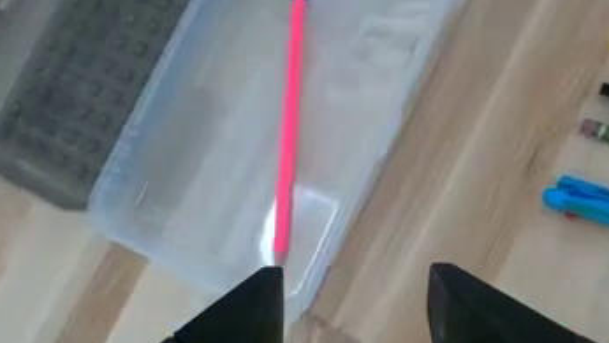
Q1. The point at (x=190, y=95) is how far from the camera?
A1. 34.7 cm

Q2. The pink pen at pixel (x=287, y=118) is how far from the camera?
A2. 32.0 cm

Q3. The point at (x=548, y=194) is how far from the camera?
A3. 27.6 cm

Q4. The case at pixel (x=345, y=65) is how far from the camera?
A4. 32.8 cm

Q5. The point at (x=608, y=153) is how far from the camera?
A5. 28.2 cm

